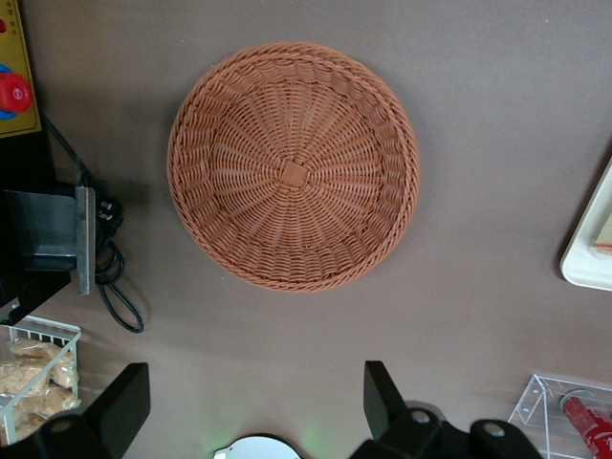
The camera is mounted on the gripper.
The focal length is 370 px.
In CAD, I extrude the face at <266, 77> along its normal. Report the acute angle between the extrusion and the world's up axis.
about 59°
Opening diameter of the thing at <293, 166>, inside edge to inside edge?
about 27.3 cm
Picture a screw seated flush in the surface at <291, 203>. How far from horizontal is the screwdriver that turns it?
about 89°
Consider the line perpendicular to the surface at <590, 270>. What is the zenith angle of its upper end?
about 2°
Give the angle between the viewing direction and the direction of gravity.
about 24°
